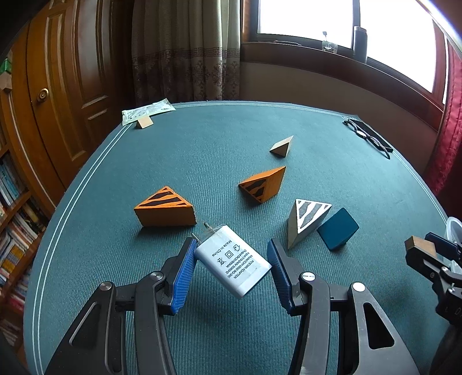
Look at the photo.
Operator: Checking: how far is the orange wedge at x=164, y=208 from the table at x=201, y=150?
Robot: Approx. 14.7 cm.
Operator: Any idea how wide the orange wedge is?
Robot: Approx. 4.1 cm.
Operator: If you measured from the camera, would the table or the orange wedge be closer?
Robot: The orange wedge.
